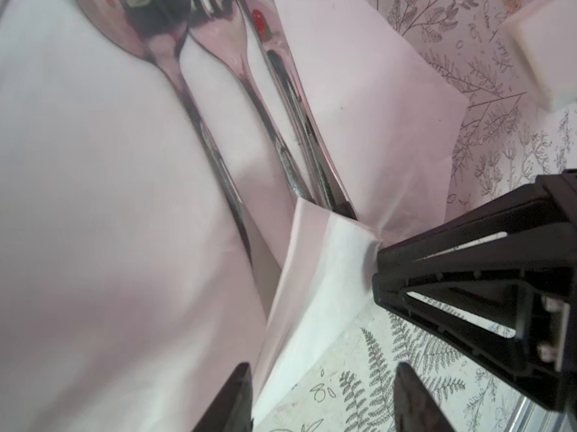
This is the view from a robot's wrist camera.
Query: The paper napkin near (47, 215) — left of the gripper or not? Yes or no?
Result: yes
Query: Up or down in my own frame, to aim at the paper napkin near (47, 215)?
Result: up
